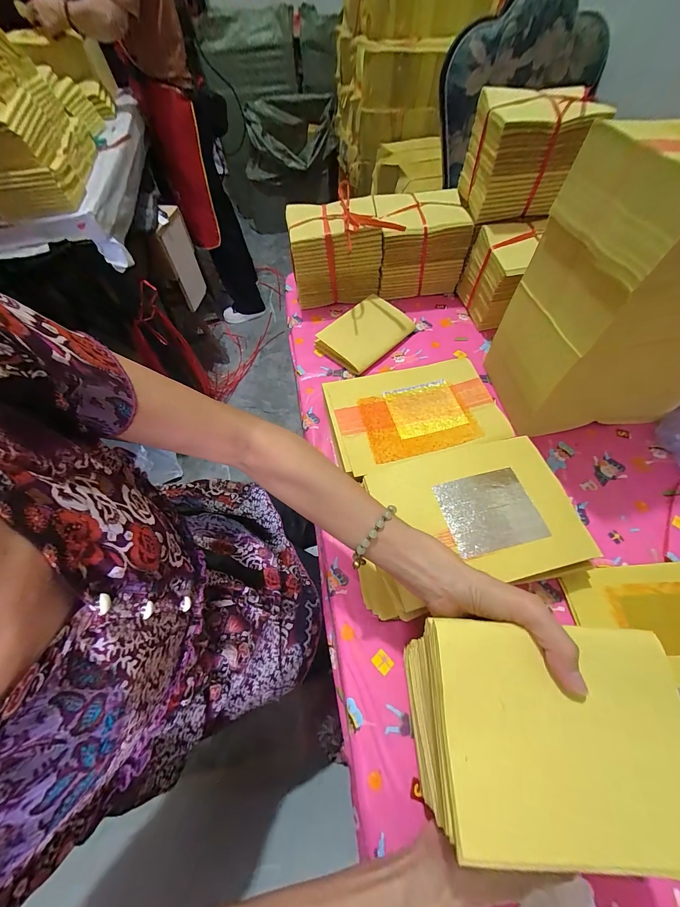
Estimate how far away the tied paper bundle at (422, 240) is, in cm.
63.2
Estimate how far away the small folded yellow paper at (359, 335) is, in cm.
59.9
